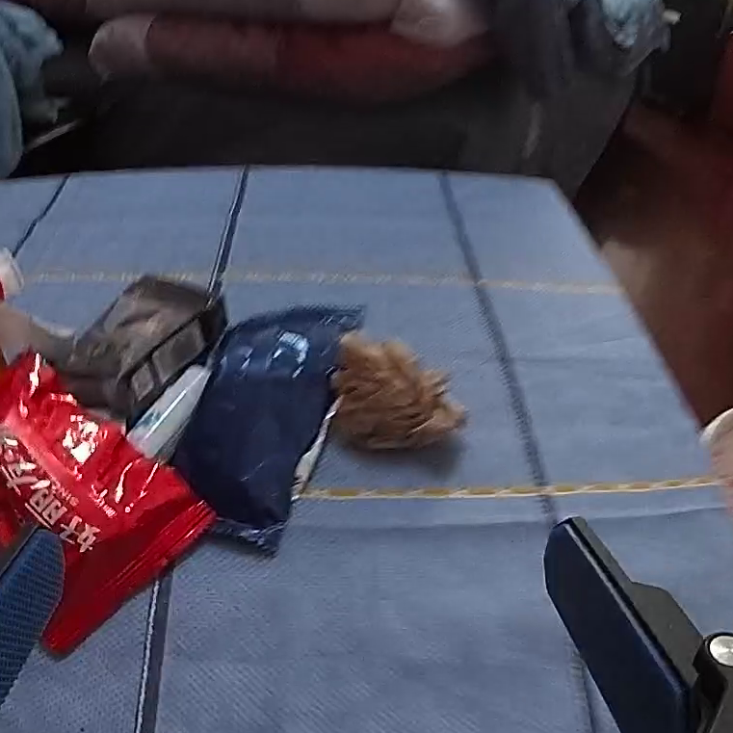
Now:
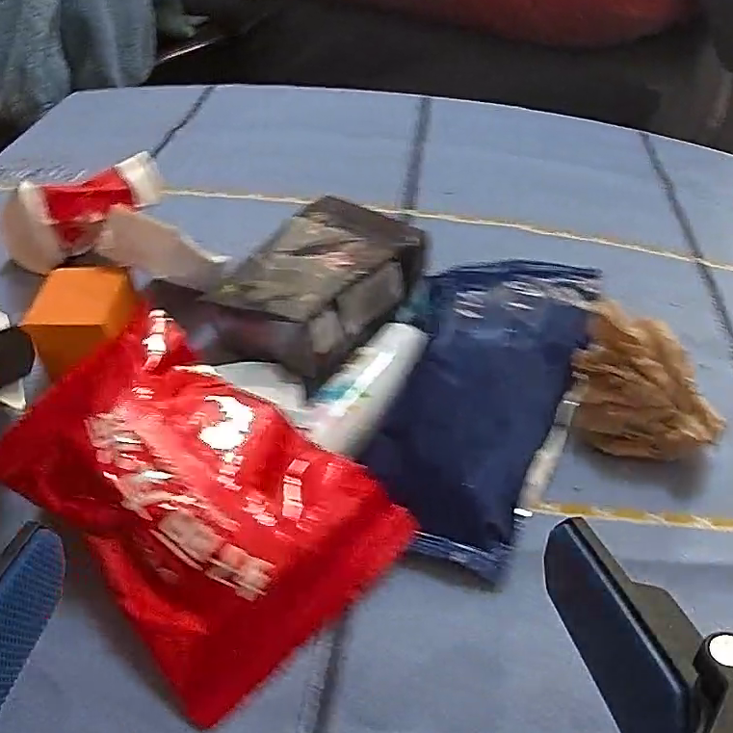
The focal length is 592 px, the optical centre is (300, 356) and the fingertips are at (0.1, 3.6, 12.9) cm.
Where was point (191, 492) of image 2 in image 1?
[51, 478]
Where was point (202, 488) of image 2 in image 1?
[60, 478]
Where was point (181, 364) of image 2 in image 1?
[50, 392]
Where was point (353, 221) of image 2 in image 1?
[164, 294]
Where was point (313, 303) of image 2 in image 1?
[133, 361]
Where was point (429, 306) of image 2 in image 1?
[219, 352]
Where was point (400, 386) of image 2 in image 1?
[188, 415]
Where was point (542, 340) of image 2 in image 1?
[303, 368]
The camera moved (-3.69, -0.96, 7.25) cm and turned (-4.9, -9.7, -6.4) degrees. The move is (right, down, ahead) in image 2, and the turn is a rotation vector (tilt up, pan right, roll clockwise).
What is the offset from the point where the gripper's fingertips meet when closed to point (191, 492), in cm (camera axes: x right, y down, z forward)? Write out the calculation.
Match in image 1: (51, 478)
Lens distortion: too large to triangulate
Estimated depth ~ 14.9 cm
Right of the camera = (x - centre x) * depth / focal length = (191 - 300) * 14.9 / 592 = -2.7 cm
Down from the camera = (y - centre y) * depth / focal length = (492 - 356) * 14.9 / 592 = 3.4 cm
Offset = (right, down, depth) - fingertips = (-2.7, 3.4, 14.9) - (0.1, 3.6, 12.9) = (-2.8, -0.2, 2.0) cm
Between the fingers? no
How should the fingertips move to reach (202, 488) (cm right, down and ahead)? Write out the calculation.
Match in image 1: (60, 478)
Lens distortion: too large to triangulate
Estimated depth ~ 15.1 cm
Right of the camera ~ -2.6 cm
Down from the camera ~ 3.5 cm
Offset = (right, down, depth) - fingertips = (-2.6, 3.5, 15.1) - (0.1, 3.6, 12.9) = (-2.7, -0.1, 2.2) cm
Between the fingers? no
